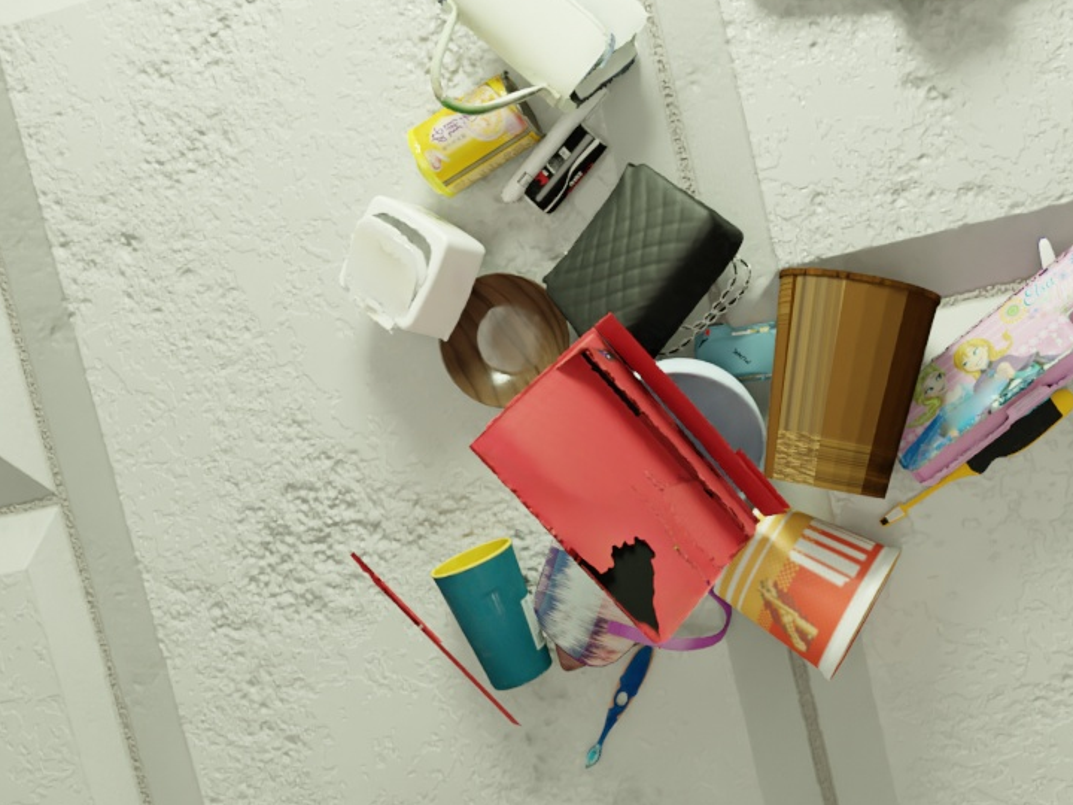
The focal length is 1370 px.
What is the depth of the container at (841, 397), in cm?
110.8
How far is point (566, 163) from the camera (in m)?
1.17
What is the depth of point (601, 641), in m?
1.23
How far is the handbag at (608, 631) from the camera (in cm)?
120.6
